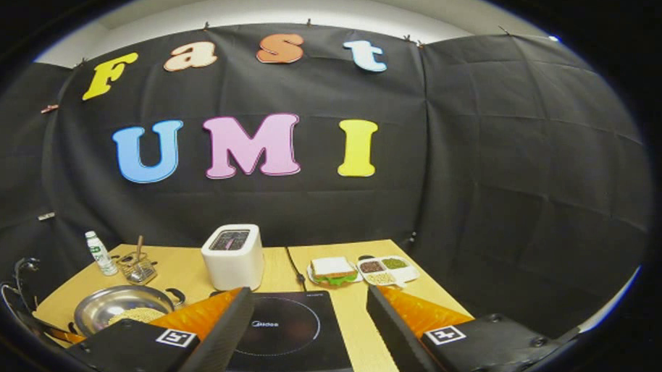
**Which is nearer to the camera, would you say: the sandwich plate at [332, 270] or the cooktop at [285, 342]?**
the cooktop

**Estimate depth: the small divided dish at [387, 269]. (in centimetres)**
56.4 centimetres

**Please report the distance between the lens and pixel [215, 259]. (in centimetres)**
40.4 centimetres

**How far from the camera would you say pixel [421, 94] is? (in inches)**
34.3 inches

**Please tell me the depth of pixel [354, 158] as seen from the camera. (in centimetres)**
84.6 centimetres

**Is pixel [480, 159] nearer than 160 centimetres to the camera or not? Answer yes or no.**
yes

